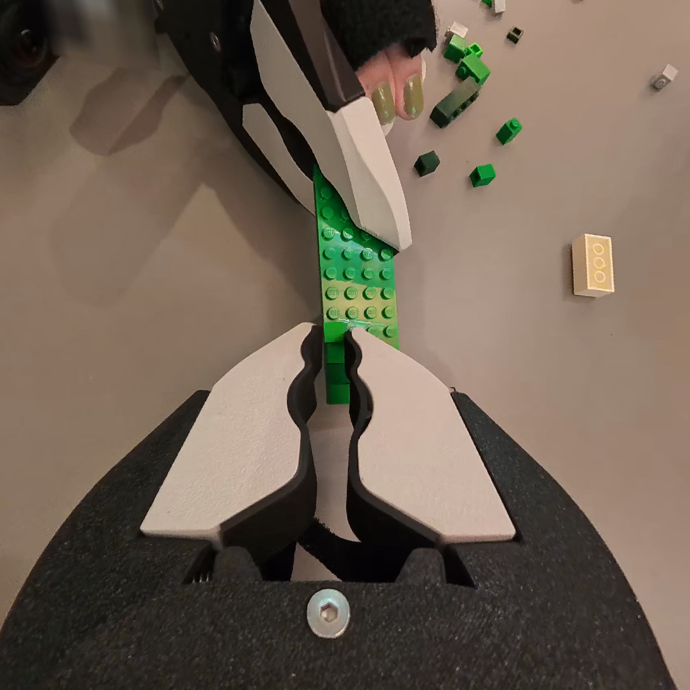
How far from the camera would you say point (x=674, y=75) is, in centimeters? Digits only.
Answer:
25.1
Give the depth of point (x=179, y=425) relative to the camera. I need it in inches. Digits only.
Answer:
3.2
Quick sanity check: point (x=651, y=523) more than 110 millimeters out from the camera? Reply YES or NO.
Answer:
YES
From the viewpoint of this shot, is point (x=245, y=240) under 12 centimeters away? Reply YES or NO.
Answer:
NO
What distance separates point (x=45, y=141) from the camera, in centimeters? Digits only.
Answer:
18.0
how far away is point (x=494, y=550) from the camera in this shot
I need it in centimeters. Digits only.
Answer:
6.1
